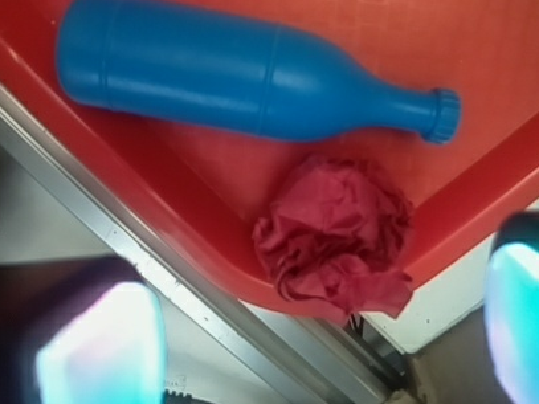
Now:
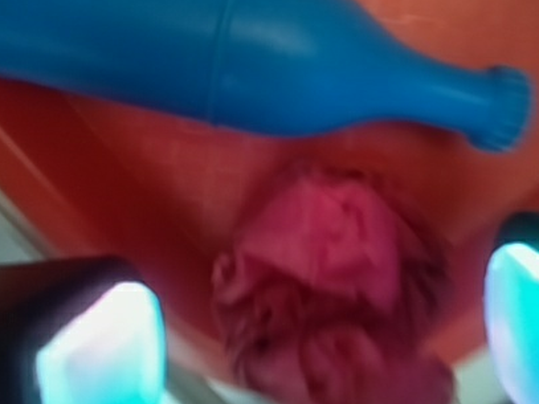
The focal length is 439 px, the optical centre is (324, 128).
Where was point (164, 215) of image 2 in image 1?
[214, 195]
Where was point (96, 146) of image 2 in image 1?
[165, 149]
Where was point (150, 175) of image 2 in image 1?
[203, 168]
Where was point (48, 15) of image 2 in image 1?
[158, 74]
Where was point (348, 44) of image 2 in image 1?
[342, 84]
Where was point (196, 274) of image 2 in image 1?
[239, 235]
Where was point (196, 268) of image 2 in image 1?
[239, 231]
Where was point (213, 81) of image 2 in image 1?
[262, 111]
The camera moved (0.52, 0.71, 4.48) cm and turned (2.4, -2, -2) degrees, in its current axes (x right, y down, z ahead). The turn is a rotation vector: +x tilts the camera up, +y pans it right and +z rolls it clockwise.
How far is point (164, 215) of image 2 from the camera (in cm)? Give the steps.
Same point in image 1: (214, 195)
Lens distortion: small
Corrected for the turn = (214, 195) rotated by (-2.4, 2, 2) degrees = (227, 210)
Parallax in x = 227 − 164 = 63 px
Pixels from centre = 227 − 324 = -97 px
Depth = (focal length × move right − pixels from centre × move ahead) / parallax = (439 × 0.52 − (-97) × 4.48) / 63 = (228.28 − (-434.56)) / 63 = 662.84 / 63 = 10.5 cm
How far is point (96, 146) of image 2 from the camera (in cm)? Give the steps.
Same point in image 1: (165, 149)
Lens distortion: small
Corrected for the turn = (165, 149) rotated by (-2.4, 2, 2) degrees = (181, 162)
Parallax in x = 181 − 96 = 85 px
Pixels from centre = 181 − 324 = -143 px
Depth = (focal length × move right − pixels from centre × move ahead) / parallax = (439 × 0.52 − (-143) × 4.48) / 85 = (228.28 − (-640.64)) / 85 = 868.92 / 85 = 10.2 cm
